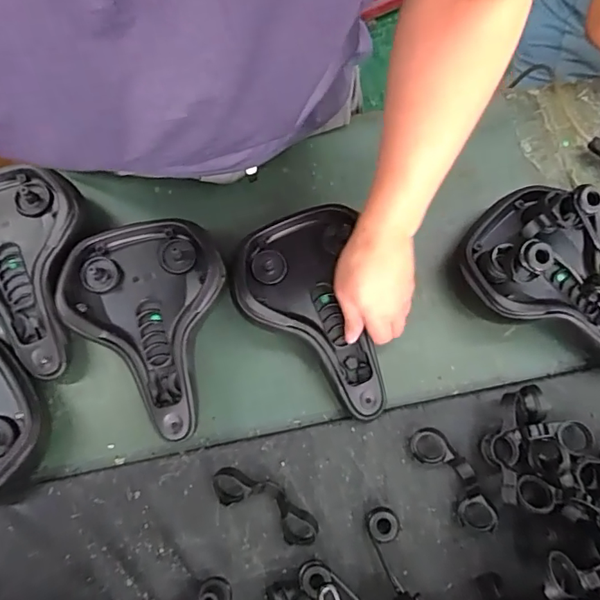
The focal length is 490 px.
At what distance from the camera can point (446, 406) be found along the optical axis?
589 mm

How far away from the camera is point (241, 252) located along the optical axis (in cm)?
57.0

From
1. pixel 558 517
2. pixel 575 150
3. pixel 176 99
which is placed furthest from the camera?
pixel 575 150

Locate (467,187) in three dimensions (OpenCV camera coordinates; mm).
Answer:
(234, -156, 684)

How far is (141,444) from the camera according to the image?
0.58 meters

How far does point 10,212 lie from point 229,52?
1.351 ft

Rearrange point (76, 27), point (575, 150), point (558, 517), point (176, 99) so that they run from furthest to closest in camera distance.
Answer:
point (575, 150) → point (558, 517) → point (176, 99) → point (76, 27)

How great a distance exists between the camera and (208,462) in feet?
1.84

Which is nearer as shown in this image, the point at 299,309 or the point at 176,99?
the point at 176,99

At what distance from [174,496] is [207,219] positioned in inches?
13.55

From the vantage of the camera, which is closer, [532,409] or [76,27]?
[76,27]

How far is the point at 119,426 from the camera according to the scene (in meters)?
0.58

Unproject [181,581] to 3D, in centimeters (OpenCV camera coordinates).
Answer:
(-12.7, 30.2, 52.8)

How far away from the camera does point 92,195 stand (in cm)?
62.3

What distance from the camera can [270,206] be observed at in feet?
2.19

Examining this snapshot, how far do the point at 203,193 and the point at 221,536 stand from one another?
42.0 cm

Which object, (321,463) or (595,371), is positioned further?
(595,371)

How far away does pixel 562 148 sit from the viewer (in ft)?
2.26

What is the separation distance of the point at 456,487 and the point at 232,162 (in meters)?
0.45

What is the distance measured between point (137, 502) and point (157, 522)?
0.03 m

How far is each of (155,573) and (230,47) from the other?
0.51 metres

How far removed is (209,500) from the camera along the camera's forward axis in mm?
549

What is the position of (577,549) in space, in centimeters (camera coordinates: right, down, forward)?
(28.7, 25.8, 50.8)
